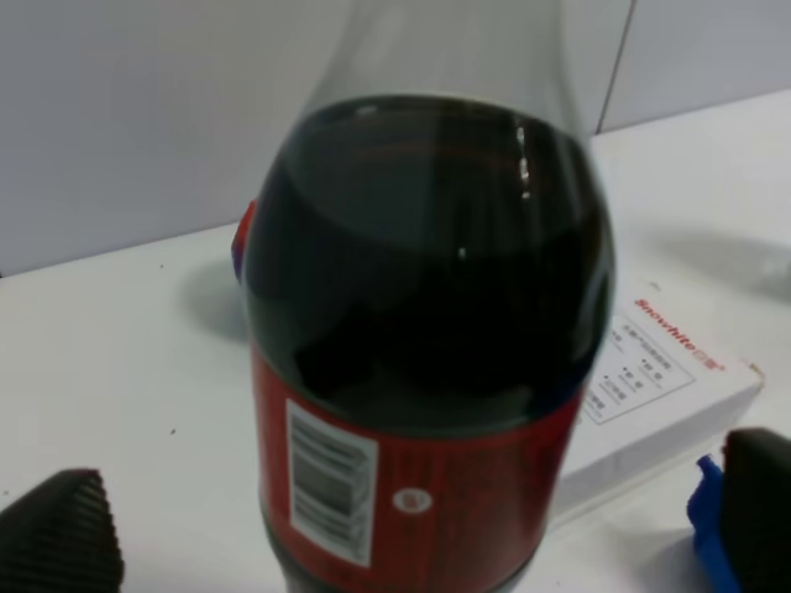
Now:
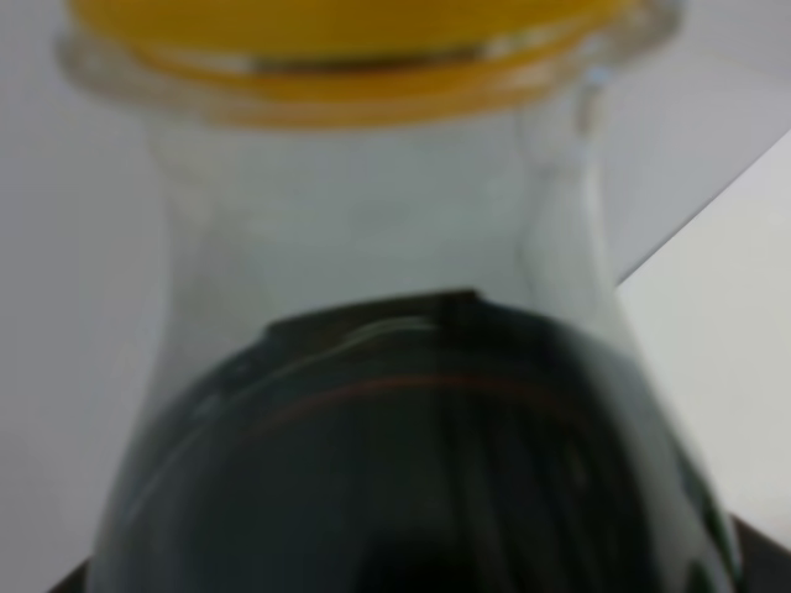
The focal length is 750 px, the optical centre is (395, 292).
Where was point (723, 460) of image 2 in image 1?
[729, 211]
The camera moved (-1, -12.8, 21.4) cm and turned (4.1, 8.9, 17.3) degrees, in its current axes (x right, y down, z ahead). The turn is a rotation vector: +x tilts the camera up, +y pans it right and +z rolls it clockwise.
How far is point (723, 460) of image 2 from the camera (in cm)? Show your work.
Same point in image 1: (729, 211)
Lens distortion: small
With the camera's turn undone = (729, 211) rotated by (-4.1, -8.9, -17.3) degrees = (568, 194)
Shift in y = 194 - 460 = -266 px
Pixels from centre = 194 - 292 = -98 px
Depth = (focal length × move down - pixels from centre × move ahead) / shift = (750 × (-12.8) - (-98) × 21.4) / (-266) = (-9600 - (-2097.2)) / (-266) = -7502.8 / (-266) = 28.2 cm
